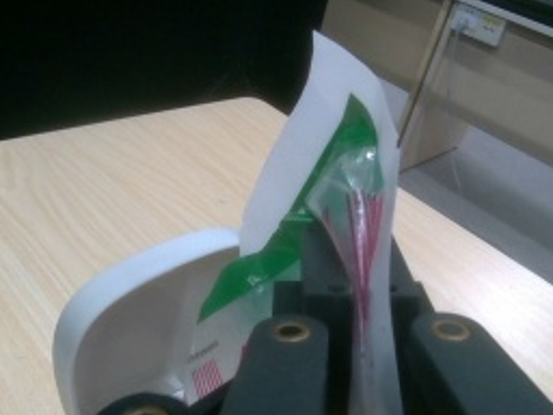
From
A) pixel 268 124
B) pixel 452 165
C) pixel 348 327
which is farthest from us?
pixel 452 165

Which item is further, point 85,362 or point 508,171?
point 508,171

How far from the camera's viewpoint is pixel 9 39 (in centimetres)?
75.5

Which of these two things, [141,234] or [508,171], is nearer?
[141,234]

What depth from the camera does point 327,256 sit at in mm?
92

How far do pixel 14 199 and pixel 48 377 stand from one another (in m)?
0.19

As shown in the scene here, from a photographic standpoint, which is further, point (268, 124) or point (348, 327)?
point (268, 124)

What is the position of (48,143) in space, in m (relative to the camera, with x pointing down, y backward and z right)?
(-0.065, -0.496, -0.234)

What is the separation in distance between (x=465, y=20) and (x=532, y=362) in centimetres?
140.9

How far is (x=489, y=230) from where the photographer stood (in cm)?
173.6

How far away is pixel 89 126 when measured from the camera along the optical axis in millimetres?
535

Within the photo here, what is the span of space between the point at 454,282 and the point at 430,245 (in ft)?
0.18

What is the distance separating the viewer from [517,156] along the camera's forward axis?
232.0cm

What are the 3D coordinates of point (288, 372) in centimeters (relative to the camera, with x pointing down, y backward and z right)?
(2.2, -6.0, 0.2)

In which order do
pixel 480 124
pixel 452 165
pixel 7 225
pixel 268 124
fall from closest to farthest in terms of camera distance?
1. pixel 7 225
2. pixel 268 124
3. pixel 480 124
4. pixel 452 165

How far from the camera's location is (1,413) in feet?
0.88

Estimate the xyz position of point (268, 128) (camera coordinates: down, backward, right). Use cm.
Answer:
(-10.2, -61.6, -0.9)

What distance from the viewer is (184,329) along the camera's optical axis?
16.1 cm

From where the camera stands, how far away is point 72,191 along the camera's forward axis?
0.44 meters

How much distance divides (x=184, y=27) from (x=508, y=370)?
3.332ft

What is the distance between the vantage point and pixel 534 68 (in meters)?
1.43

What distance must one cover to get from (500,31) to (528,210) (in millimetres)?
809

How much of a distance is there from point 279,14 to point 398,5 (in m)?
0.74
